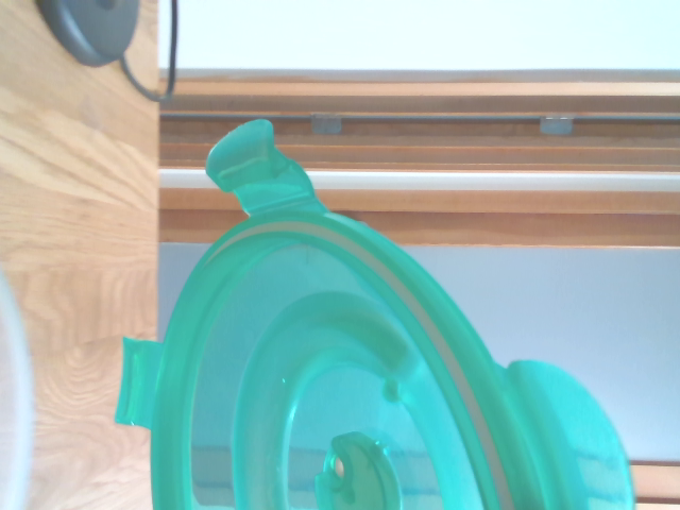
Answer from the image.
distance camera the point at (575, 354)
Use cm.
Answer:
176.5 cm
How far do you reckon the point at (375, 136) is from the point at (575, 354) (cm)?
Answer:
80.7 cm
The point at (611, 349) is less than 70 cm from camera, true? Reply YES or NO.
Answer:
NO
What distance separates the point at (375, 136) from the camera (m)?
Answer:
1.784 m
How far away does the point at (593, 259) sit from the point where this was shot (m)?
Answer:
1.752 m
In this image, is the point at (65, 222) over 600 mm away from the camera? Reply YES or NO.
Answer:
NO
